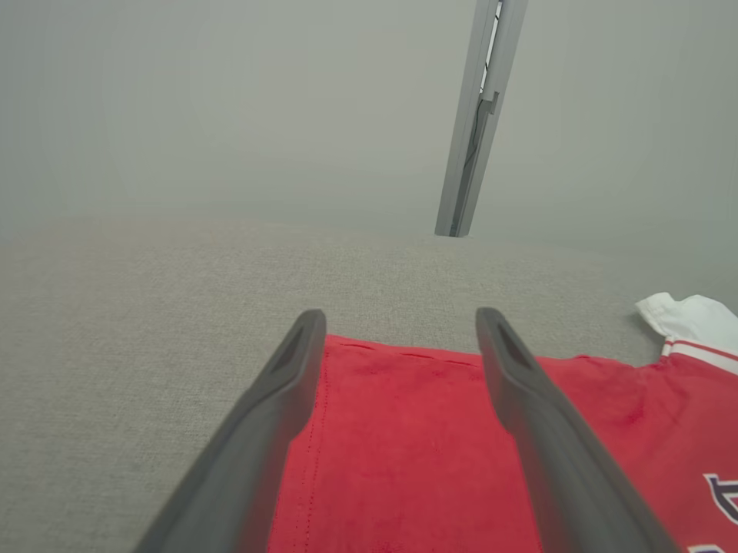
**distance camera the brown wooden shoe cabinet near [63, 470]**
I don't see a brown wooden shoe cabinet.

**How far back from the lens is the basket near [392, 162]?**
The camera can't see the basket from here.

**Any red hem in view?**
yes

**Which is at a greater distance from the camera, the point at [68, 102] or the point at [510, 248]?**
the point at [68, 102]

